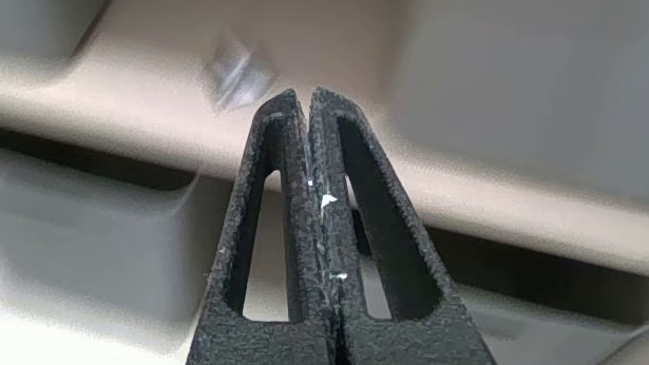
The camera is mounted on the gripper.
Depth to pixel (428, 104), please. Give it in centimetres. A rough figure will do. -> 42
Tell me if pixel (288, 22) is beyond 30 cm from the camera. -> yes
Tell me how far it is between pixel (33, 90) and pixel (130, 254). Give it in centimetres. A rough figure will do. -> 21
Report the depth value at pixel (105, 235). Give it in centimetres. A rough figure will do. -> 60
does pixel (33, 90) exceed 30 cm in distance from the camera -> yes
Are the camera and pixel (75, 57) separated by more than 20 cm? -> yes
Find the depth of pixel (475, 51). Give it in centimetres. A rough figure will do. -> 38
